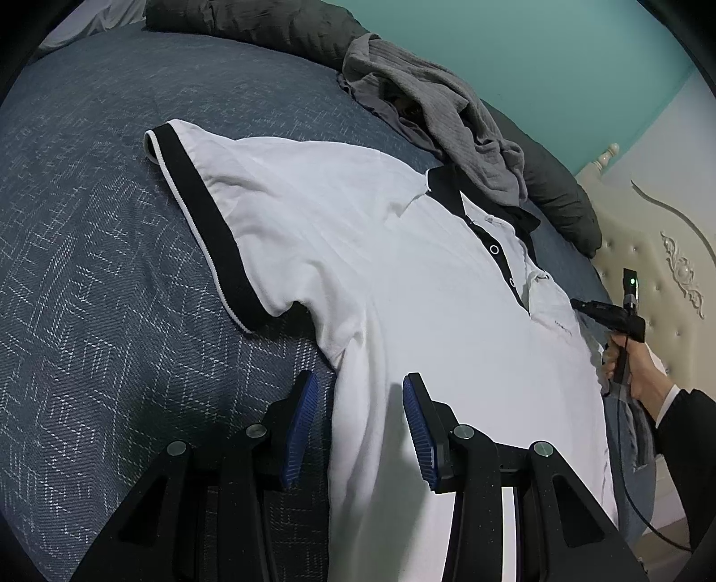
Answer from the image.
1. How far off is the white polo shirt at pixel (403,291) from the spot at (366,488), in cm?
11.5 centimetres.
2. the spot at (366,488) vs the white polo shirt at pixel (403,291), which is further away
The white polo shirt at pixel (403,291).
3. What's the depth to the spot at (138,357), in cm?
8.1 centimetres.
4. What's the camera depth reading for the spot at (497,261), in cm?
28.4 centimetres.
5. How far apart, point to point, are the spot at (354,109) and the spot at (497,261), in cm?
31.4 centimetres.
